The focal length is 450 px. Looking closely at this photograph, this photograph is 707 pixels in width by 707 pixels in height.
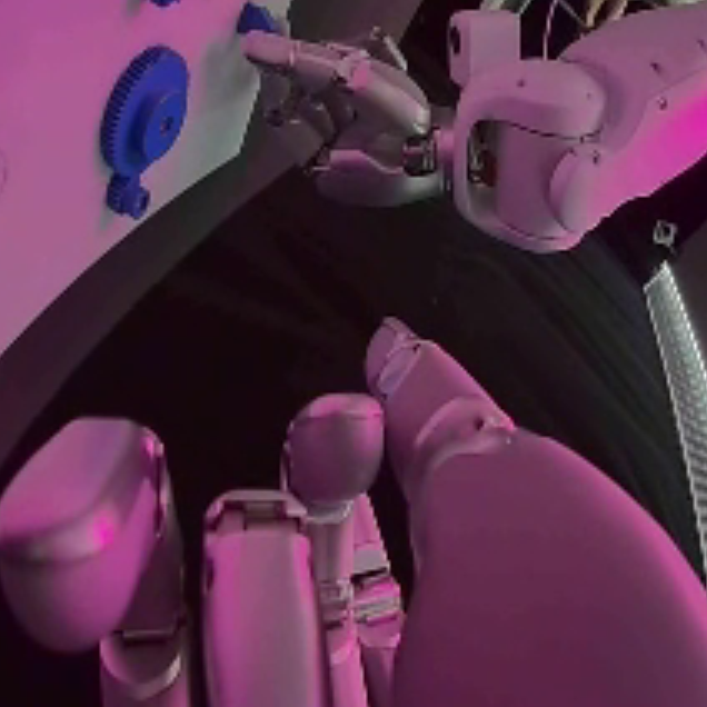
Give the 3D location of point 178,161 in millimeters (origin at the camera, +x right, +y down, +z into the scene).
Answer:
(-127, -113, 315)

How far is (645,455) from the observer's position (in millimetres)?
1449

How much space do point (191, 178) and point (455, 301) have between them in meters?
1.06

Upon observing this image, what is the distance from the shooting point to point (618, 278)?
2.36 meters

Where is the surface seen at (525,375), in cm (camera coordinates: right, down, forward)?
(51.9, 4.1, 130.5)

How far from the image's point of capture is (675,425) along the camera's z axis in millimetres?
1764

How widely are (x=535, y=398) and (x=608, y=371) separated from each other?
610mm

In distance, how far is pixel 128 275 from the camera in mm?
342

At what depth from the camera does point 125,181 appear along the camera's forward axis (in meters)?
0.25

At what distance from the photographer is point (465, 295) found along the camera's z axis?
1.37m

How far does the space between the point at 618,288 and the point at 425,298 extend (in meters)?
1.66

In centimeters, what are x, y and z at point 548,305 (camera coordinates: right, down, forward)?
(74.2, -17.4, 164.3)

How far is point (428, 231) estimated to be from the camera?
1.45 meters

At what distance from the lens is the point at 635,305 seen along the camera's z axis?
2.31 metres

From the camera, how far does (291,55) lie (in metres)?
0.28

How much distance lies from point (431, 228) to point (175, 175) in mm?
1233
